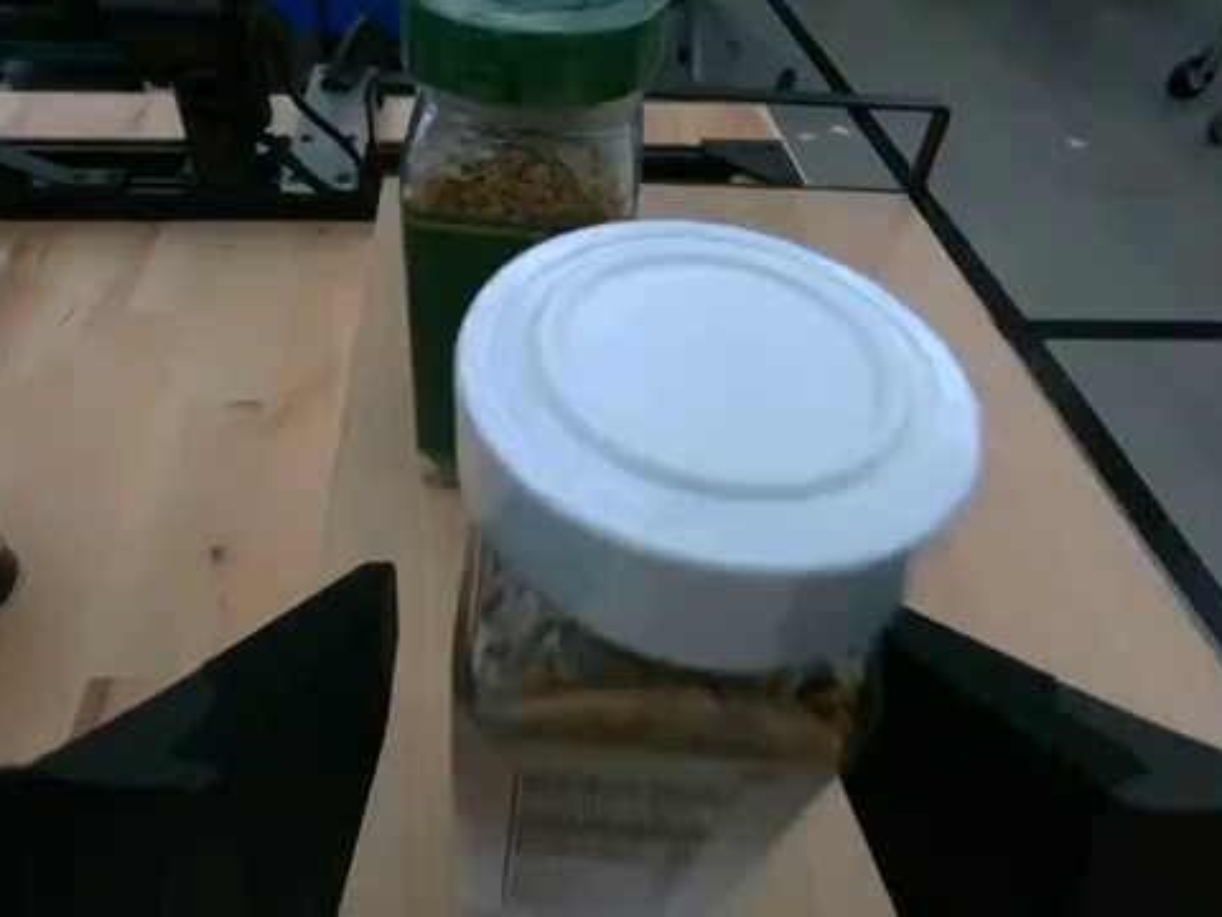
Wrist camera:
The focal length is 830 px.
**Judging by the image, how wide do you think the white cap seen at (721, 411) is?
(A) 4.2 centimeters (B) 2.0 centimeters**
(A) 4.2 centimeters

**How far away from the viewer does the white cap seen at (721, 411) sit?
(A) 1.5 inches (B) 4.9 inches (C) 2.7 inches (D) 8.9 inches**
(C) 2.7 inches

